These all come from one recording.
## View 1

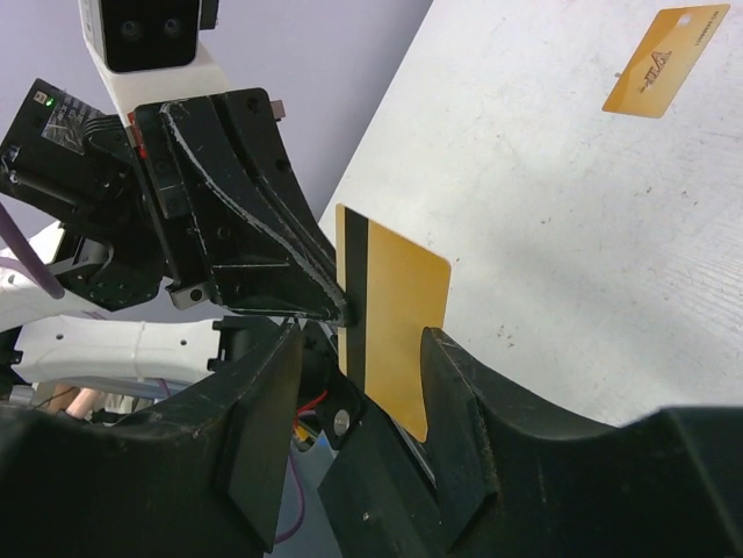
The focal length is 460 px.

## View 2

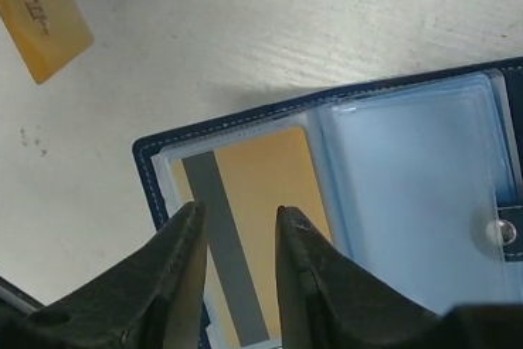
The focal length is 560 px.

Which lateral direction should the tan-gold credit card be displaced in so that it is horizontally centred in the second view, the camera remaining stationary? right
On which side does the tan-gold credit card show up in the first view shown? right
